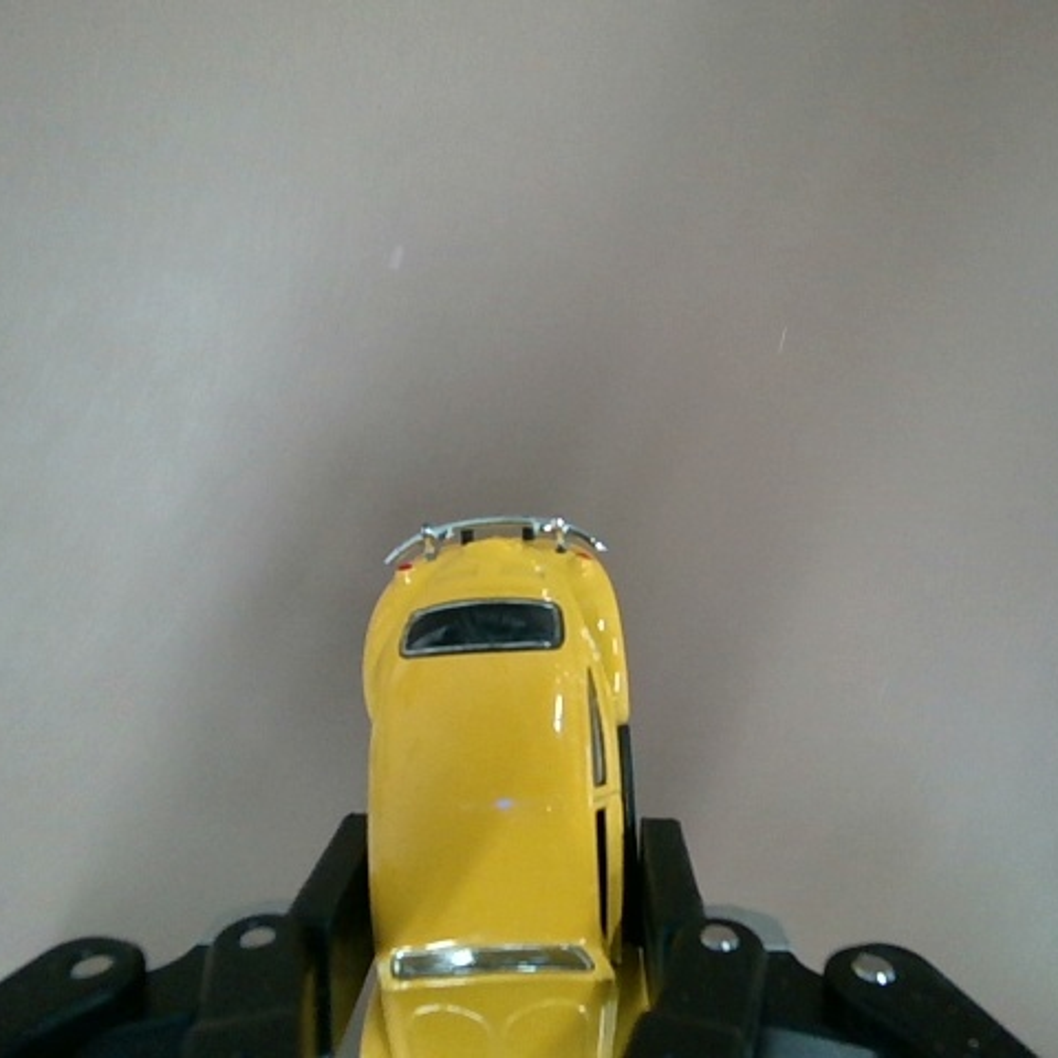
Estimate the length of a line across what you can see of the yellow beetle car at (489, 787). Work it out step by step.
Real size ≈ 4.3 cm
Edge pixels: (371, 787), (629, 787)
Size in pixels = 629 − 371 = 258 px
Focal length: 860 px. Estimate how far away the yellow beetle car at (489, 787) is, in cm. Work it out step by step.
Depth = focal length × real size / size in pixels = 860 × 4.3 / 258 = 14.3 cm
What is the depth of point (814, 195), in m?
0.39
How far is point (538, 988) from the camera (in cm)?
12.9
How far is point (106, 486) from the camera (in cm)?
31.3
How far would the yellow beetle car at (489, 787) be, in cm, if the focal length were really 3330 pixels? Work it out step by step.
Depth = focal length × real size / size in pixels = 3330 × 4.3 / 258 = 55.5 cm
